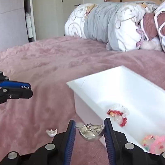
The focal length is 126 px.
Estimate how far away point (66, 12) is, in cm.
246.9
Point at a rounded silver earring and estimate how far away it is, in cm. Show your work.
Pixel: (91, 132)
Opposite edges: (78, 131), (103, 133)
Apparent size = √((103 − 78)² + (133 − 131)²) = 25 px
Real size ≈ 2.2 cm
Depth = focal length × real size ÷ apparent size = 126 × 2.2 ÷ 25 = 11.1 cm
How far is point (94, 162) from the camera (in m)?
0.228
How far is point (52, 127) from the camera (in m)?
0.298
